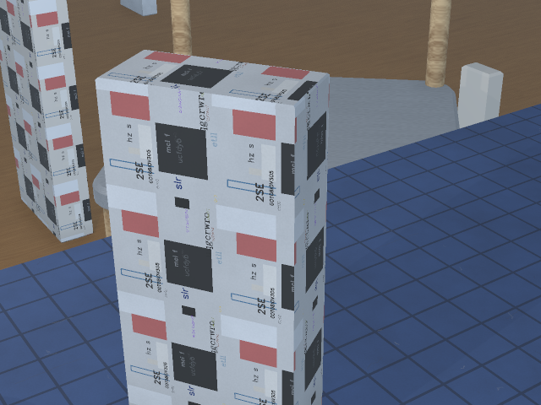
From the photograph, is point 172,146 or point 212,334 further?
point 212,334

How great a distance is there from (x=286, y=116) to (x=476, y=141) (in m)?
0.46

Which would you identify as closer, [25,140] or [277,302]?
[277,302]

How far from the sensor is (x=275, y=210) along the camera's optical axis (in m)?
0.36

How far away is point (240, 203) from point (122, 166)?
55 millimetres

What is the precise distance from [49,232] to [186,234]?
1.56 meters

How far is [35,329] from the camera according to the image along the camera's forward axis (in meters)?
0.53

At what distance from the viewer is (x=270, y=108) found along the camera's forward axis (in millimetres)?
342

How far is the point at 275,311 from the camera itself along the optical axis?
15.16 inches

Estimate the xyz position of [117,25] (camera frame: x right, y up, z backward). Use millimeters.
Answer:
(-542, 625, -3194)

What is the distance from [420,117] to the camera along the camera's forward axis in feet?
4.03

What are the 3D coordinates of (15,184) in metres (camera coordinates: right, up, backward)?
(-0.589, 0.042, -2.089)

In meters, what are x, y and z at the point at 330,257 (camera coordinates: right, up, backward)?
(0.040, -0.037, -0.602)

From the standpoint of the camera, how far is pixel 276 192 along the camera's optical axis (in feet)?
1.17

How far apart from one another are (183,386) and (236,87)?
15.3cm

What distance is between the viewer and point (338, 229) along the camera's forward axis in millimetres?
636

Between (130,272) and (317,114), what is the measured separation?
114 mm

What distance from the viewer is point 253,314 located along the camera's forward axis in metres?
0.39

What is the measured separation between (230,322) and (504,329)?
0.669ft

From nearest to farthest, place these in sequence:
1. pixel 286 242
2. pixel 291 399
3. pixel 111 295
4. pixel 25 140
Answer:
pixel 286 242 < pixel 291 399 < pixel 111 295 < pixel 25 140

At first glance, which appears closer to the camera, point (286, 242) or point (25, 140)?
point (286, 242)

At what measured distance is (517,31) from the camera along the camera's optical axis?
10.147 ft

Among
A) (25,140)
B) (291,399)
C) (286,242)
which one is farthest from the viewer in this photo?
(25,140)
